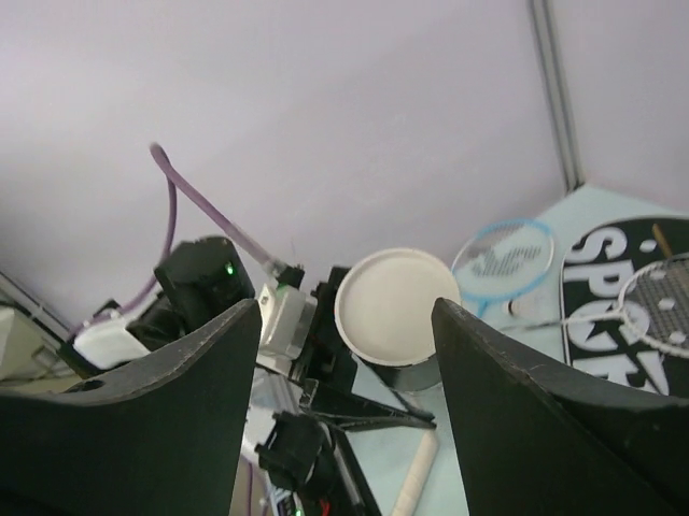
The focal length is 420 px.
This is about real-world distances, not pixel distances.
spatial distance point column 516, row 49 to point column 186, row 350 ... 0.888m
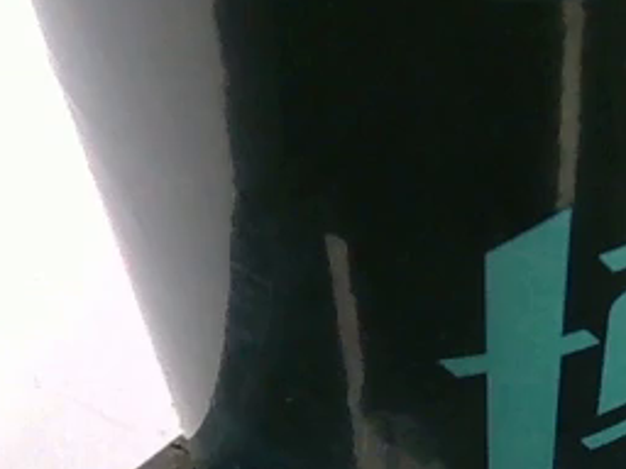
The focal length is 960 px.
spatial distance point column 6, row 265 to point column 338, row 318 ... 0.497m
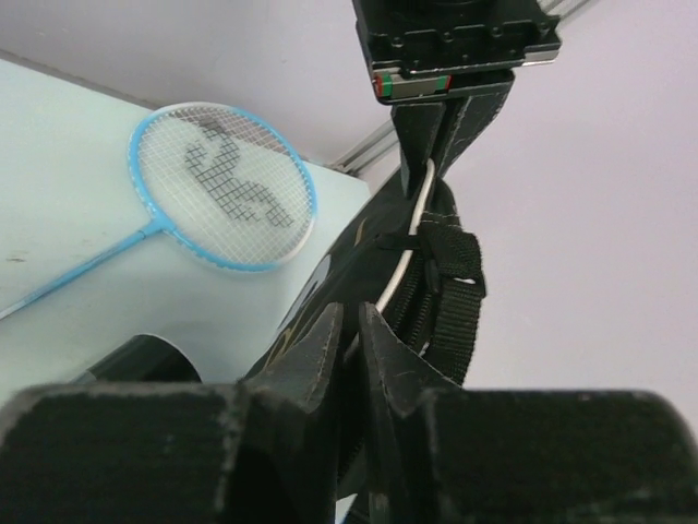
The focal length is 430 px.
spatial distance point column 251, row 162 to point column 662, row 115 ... 0.454m
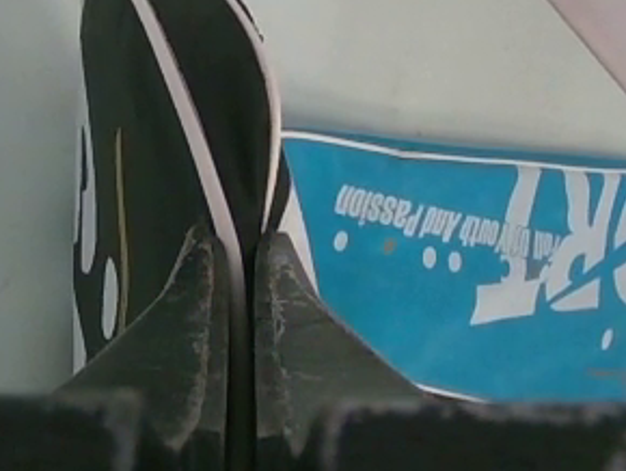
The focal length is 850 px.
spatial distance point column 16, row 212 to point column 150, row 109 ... 0.176m
